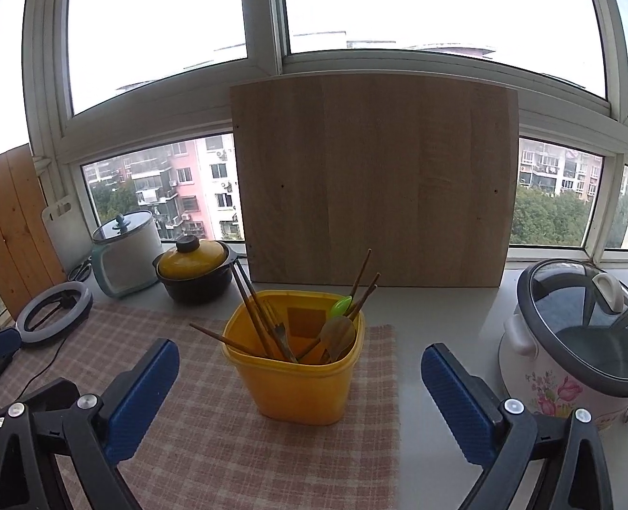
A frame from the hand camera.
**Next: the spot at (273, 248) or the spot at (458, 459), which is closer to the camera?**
spot at (458, 459)

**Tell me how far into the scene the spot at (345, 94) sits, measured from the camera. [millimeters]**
458

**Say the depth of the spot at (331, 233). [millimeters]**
565

